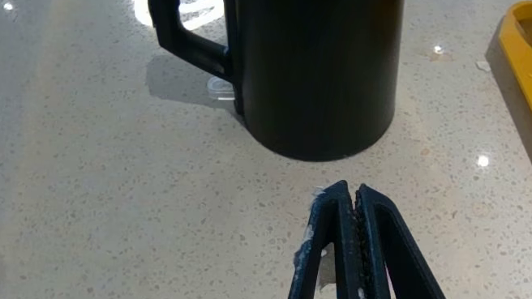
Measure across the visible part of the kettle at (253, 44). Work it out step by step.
Physical size ~ 17.8 cm
Opposite edges: (159, 44), (400, 44)
Apparent size = 400 - 159 = 241 px
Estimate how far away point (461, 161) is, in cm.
42.4
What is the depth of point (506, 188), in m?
0.41
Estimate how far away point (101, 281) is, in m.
0.37
